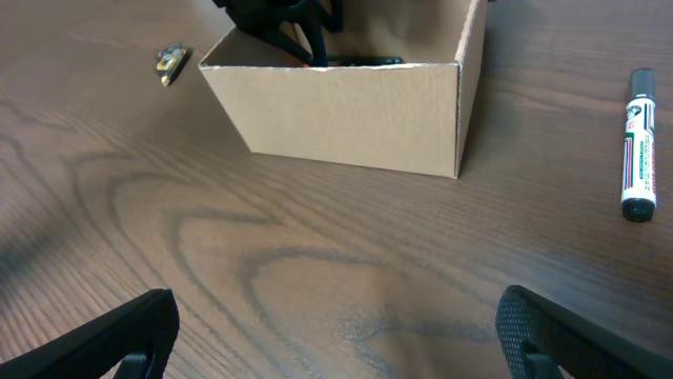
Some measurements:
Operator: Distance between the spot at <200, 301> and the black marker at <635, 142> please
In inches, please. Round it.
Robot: 12
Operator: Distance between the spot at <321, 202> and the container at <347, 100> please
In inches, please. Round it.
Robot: 3
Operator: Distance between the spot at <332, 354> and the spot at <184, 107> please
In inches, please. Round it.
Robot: 14
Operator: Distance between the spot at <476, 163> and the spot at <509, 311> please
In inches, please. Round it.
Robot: 8
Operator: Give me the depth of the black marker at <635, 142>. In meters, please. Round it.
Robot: 0.22
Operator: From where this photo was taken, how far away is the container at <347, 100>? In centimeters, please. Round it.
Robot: 23
